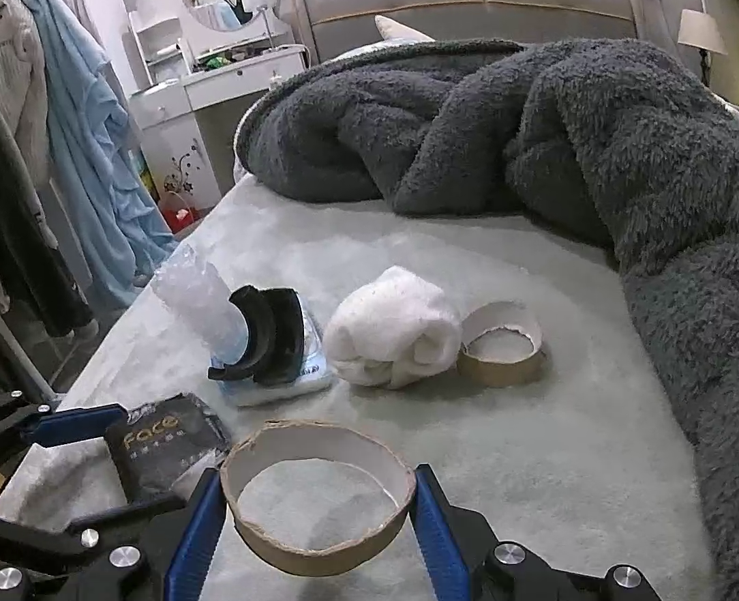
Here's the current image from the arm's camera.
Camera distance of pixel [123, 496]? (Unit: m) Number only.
0.16

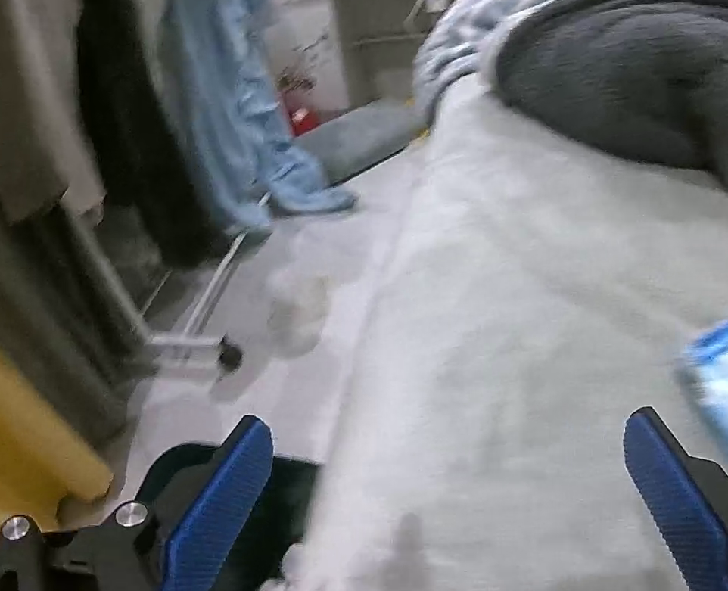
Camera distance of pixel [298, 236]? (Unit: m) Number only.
1.18

